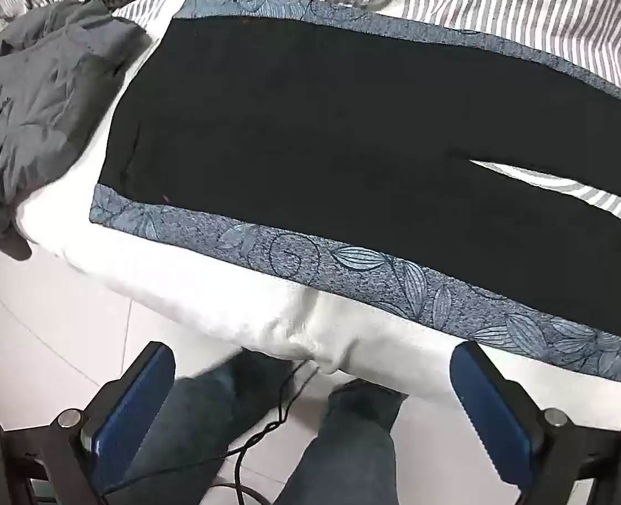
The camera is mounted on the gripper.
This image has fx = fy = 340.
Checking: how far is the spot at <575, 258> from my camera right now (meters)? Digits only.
0.248

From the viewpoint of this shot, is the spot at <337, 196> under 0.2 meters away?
No.

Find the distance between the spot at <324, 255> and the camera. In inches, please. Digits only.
12.2

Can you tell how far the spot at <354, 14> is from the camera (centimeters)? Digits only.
34.2

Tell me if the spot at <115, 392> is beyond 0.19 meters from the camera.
No.

